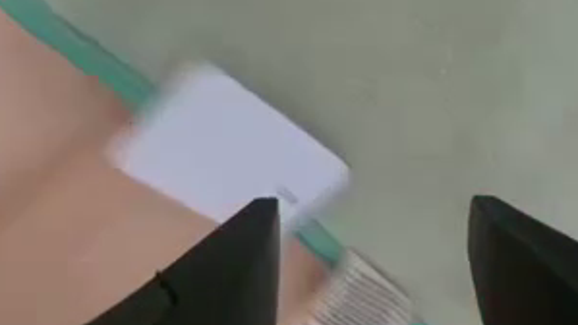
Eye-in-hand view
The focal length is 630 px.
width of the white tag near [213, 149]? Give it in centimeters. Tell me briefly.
Approximately 3.2 centimeters.

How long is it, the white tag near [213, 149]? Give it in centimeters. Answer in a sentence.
It measures roughly 5.0 centimeters.

